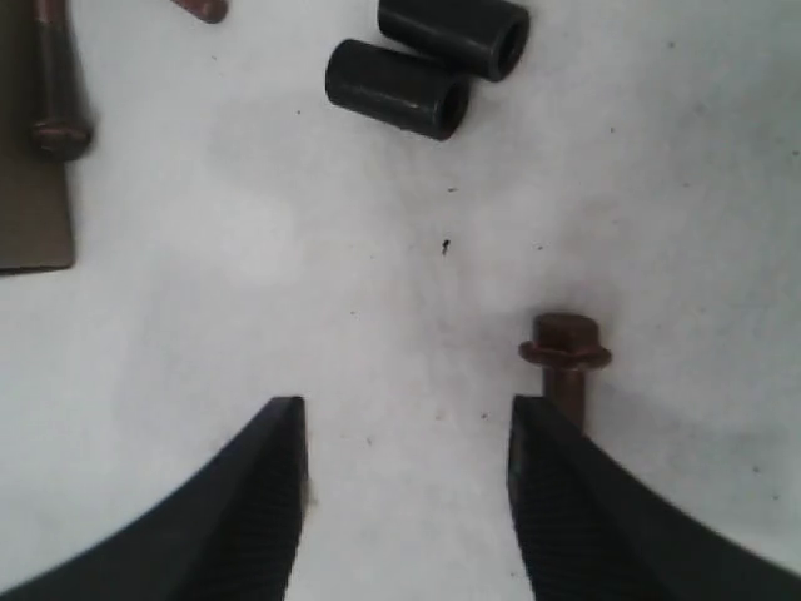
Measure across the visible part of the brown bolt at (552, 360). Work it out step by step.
Physical size: about 1.7 cm
Endpoints: (520, 347), (585, 373)
Apparent size = sqrt((585 - 520)^2 + (373 - 347)^2) = 70 px
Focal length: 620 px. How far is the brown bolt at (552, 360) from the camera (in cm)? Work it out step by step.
Depth = focal length * physical size / apparent size = 620 * 1.7 / 70 = 15.1 cm
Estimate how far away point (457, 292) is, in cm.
17.0
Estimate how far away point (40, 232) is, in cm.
21.6
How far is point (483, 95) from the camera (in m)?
0.164
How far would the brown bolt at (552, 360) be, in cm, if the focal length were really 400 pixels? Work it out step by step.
Depth = focal length * physical size / apparent size = 400 * 1.7 / 70 = 9.7 cm
